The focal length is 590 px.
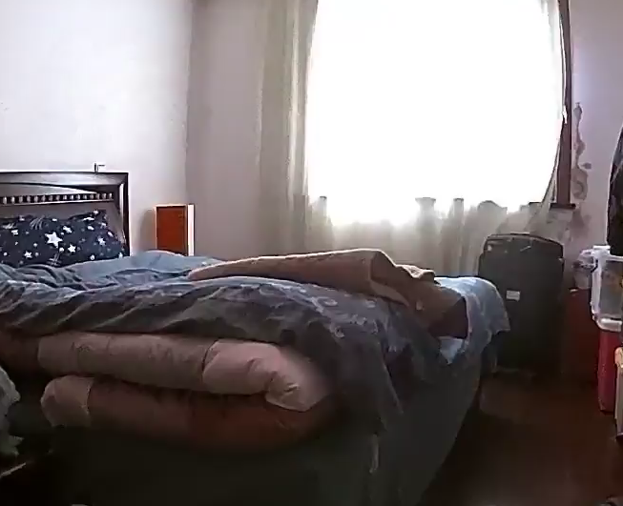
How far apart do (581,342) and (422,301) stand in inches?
76.52

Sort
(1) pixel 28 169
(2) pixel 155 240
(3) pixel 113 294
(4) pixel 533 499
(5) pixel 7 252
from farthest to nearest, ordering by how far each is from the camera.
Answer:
(2) pixel 155 240 > (1) pixel 28 169 > (5) pixel 7 252 > (4) pixel 533 499 > (3) pixel 113 294

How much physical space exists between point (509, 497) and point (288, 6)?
3.163 meters

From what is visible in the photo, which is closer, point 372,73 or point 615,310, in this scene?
point 615,310

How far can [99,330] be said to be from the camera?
0.997 meters

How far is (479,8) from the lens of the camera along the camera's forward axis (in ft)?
10.352

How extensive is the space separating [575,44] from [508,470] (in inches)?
94.77

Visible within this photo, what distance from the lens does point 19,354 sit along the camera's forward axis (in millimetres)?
1073

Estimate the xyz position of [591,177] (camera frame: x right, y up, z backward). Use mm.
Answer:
(1548, 463, -3007)

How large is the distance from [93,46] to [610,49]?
289.0 centimetres

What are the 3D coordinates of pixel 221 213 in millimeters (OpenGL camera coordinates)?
(-587, 263, -3831)

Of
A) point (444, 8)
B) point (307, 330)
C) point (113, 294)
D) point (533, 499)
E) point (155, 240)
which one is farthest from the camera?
point (155, 240)

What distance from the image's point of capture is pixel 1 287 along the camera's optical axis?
119.3cm

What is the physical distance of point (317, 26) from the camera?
138.63 inches

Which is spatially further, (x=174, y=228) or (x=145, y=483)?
(x=174, y=228)

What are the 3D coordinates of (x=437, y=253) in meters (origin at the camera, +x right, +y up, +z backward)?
(0.723, 0.002, -3.338)

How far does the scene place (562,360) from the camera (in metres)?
2.819

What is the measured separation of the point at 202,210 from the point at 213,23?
1311 mm

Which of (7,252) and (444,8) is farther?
(444,8)

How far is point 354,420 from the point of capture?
2.870ft

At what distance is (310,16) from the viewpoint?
3.540 m

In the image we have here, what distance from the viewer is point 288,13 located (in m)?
3.599

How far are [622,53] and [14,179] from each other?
10.761ft
